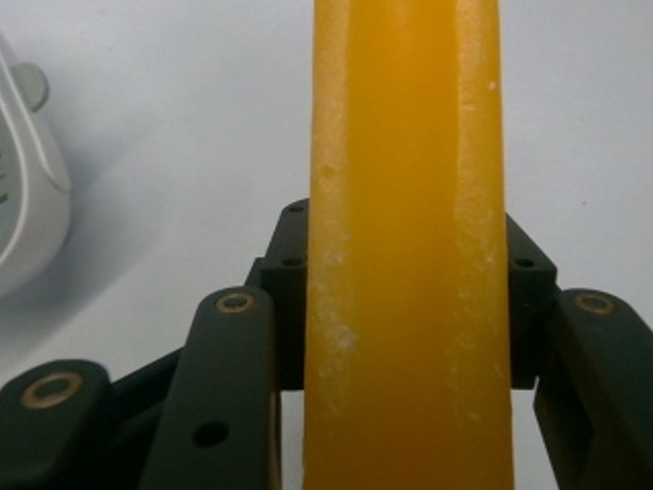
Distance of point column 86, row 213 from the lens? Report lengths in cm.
Its depth is about 21 centimeters.
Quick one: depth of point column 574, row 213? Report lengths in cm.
21 centimeters or so.
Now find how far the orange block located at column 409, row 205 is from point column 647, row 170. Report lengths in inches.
8 inches or so.
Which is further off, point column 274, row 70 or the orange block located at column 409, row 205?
Probably point column 274, row 70.
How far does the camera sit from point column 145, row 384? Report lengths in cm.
Close to 7 centimeters.
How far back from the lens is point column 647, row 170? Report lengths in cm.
Somewhere near 21 centimeters.
